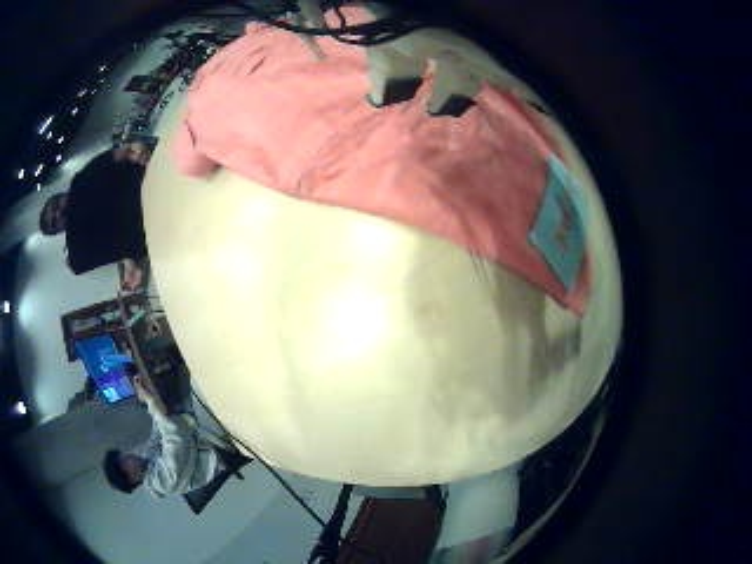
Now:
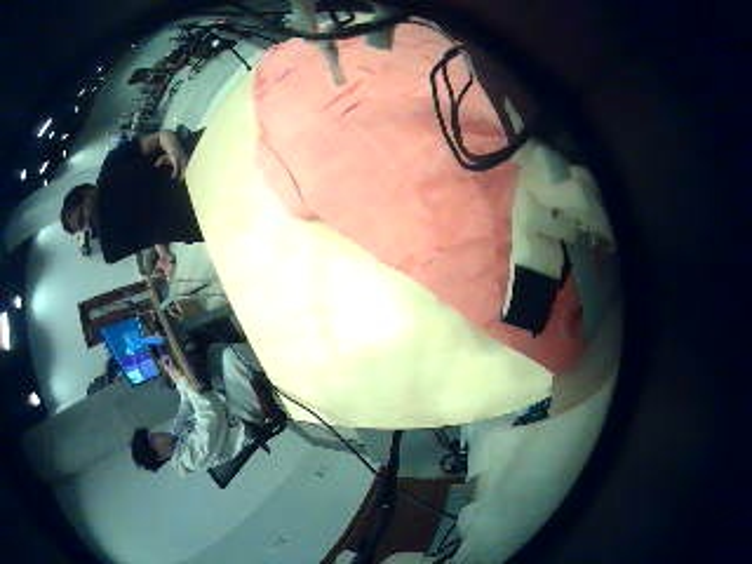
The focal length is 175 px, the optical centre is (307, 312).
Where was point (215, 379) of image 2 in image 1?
[187, 401]
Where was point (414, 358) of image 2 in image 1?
[351, 405]
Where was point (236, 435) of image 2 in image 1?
[207, 461]
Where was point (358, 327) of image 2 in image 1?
[272, 358]
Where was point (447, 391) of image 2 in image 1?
[407, 449]
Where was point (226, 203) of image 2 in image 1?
[160, 213]
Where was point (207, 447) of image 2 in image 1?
[176, 473]
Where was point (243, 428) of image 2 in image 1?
[213, 454]
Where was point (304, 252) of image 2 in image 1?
[209, 260]
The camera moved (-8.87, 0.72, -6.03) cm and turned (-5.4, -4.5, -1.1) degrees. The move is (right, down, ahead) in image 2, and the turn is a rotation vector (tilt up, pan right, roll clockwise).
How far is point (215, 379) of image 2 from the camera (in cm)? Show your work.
In image 1: (187, 401)
Lens distortion: too large to triangulate
Depth ≈ 114.1 cm
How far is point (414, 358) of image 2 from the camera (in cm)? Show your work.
In image 1: (351, 405)
Lens distortion: too large to triangulate
Depth ≈ 19.5 cm
